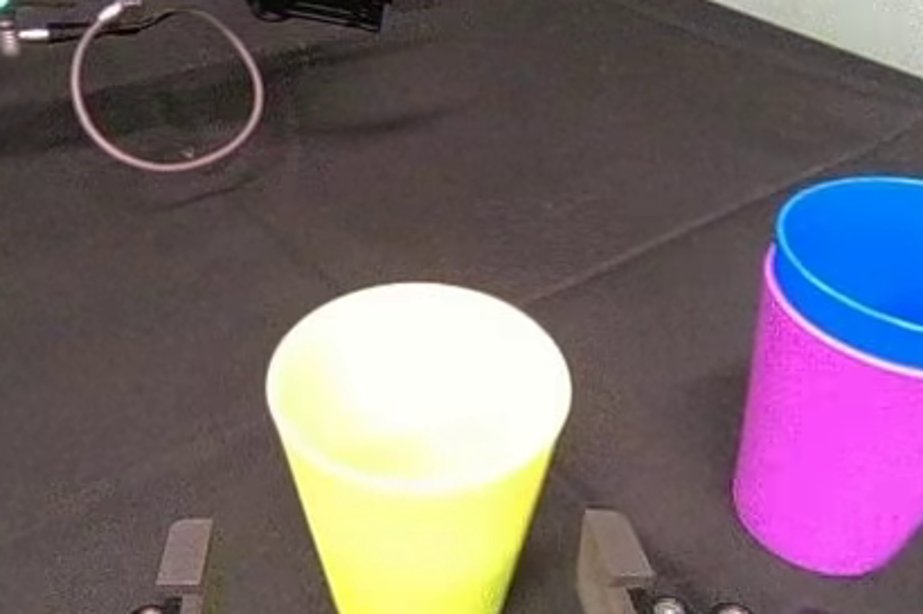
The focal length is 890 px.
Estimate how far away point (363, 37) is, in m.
0.54
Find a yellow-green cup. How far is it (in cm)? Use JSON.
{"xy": [419, 399], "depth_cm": 21.5}
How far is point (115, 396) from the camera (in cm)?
30.7
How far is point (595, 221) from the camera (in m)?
0.38
